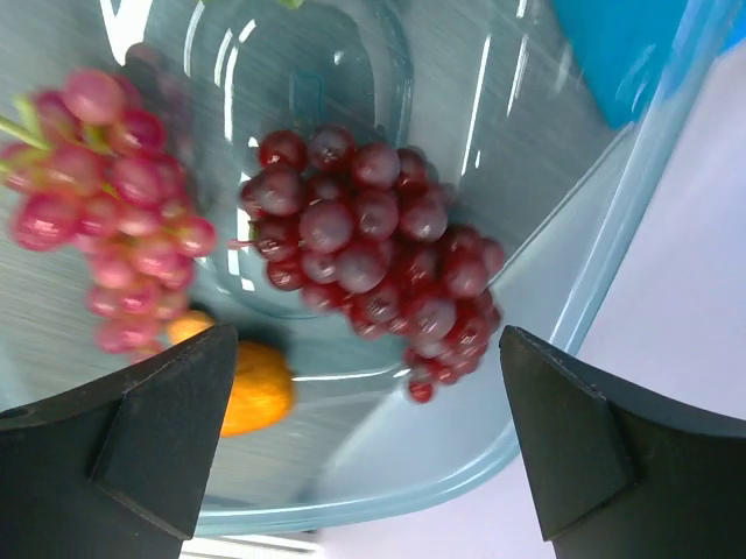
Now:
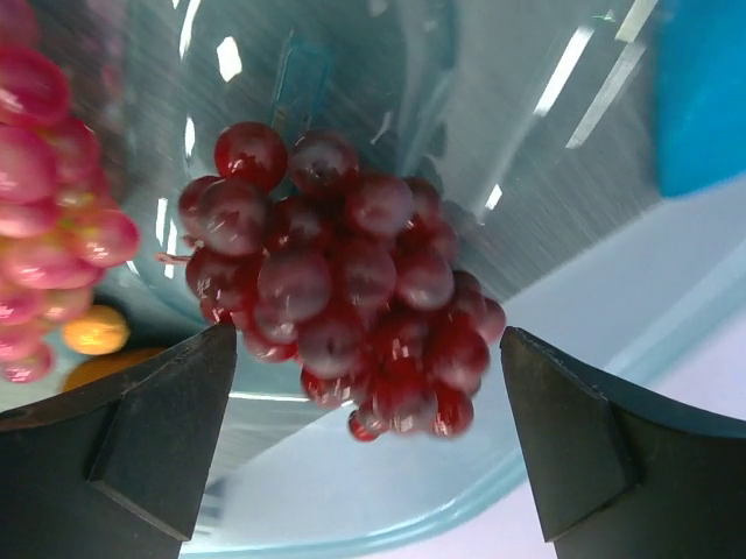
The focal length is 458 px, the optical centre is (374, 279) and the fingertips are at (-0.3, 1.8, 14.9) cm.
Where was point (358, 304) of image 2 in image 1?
[373, 231]
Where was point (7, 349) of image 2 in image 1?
[136, 337]
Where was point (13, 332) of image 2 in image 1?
[140, 323]
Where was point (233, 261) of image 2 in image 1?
[282, 221]
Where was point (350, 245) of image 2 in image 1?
[359, 195]
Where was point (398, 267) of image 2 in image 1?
[399, 209]
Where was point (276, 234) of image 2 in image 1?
[308, 200]
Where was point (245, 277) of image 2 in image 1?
[292, 233]
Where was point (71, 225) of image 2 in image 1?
[172, 228]
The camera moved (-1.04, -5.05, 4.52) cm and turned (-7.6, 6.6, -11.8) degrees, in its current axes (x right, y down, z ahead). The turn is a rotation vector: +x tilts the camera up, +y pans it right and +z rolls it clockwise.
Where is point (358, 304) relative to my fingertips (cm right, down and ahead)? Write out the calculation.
Same point in image 1: (373, 231)
Lens distortion: small
Without the rotation = (373, 231) rotated by (7.6, -6.6, 11.8) degrees = (336, 164)
Disparity in y = 164 - 304 = -140 px
Pixels from centre = 164 - 279 = -115 px
Depth = (focal length * move down - pixels from centre * move ahead) / disparity = (458 * (-5.05) - (-115) * 4.52) / (-140) = (-2312.9 - (-519.8)) / (-140) = -1793.1 / (-140) = 12.8 cm
Right of the camera = (x - centre x) * depth / focal length = (358 - 374) * 12.8 / 458 = -0.4 cm
Down from the camera = (y - centre y) * depth / focal length = (304 - 279) * 12.8 / 458 = 0.7 cm
From the fingertips = (right, down, depth) - fingertips = (-0.4, 0.7, 12.8) - (-0.3, 1.8, 14.9) = (-0.1, -1.1, -2.1) cm
Would closing now pinch that exact spot? no
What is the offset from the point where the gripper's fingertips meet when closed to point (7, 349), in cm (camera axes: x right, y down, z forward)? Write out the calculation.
Same point in image 1: (136, 337)
Lens distortion: small
Without the rotation = (136, 337) rotated by (7.6, -6.6, 11.8) degrees = (64, 219)
Disparity in y = 219 - 349 = -130 px
Pixels from centre = 219 - 279 = -60 px
Depth = (focal length * move down - pixels from centre * move ahead) / disparity = (458 * (-5.05) - (-60) * 4.52) / (-130) = (-2312.9 - (-271.2)) / (-130) = -2041.7 / (-130) = 15.7 cm
Right of the camera: about -12.8 cm
Down from the camera: about 2.5 cm
From the fingertips = (right, down, depth) - fingertips = (-12.8, 2.5, 15.7) - (-0.3, 1.8, 14.9) = (-12.5, 0.7, 0.8) cm
Would closing now pinch that exact spot? no
